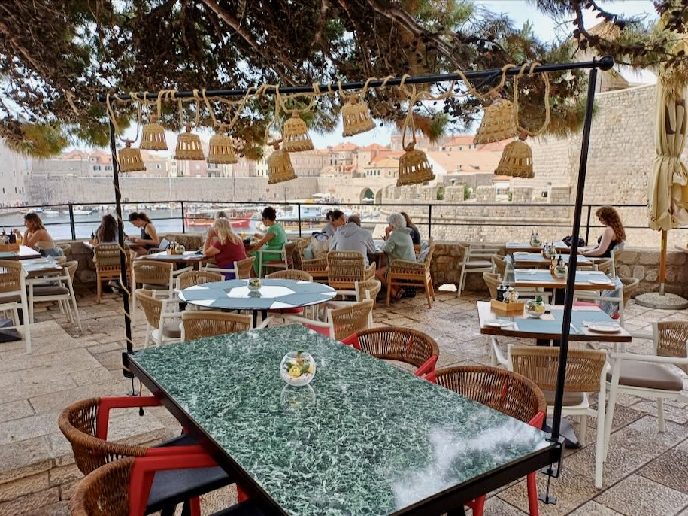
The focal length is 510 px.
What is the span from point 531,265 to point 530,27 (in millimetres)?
2477

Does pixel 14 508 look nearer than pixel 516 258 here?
Yes

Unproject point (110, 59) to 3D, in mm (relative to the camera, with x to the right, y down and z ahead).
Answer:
(-2434, -2068, 5351)

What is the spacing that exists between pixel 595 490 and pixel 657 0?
129 inches

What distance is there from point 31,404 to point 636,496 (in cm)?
303

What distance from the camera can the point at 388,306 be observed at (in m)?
5.88

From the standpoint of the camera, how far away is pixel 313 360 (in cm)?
177

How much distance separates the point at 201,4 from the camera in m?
5.36

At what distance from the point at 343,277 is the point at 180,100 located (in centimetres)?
301

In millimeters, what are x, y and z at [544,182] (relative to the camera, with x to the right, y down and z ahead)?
(8664, -3275, 22368)

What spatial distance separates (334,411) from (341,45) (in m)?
4.60

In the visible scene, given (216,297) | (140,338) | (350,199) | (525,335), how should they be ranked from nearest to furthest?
(525,335), (216,297), (140,338), (350,199)

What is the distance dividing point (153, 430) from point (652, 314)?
5.09 metres

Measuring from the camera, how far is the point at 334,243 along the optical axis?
568 cm

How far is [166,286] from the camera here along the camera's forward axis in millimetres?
5255

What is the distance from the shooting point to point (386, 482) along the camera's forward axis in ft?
3.74

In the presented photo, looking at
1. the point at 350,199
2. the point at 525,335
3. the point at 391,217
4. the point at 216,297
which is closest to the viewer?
the point at 525,335

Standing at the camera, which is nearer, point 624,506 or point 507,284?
point 624,506

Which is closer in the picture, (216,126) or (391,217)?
(216,126)

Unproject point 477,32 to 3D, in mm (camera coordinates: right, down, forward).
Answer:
(1153, -1953, 4470)

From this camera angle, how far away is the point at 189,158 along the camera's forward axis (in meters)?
2.52

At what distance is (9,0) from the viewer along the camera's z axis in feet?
15.1

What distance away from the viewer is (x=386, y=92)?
15.9ft
